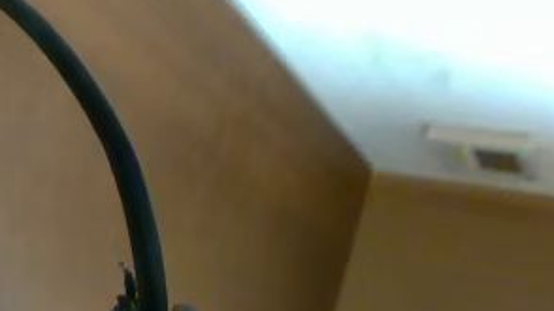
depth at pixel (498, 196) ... 41 inches
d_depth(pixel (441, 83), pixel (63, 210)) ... 9 inches
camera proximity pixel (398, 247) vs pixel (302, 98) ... pixel (302, 98)
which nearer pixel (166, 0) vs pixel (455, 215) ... pixel (166, 0)
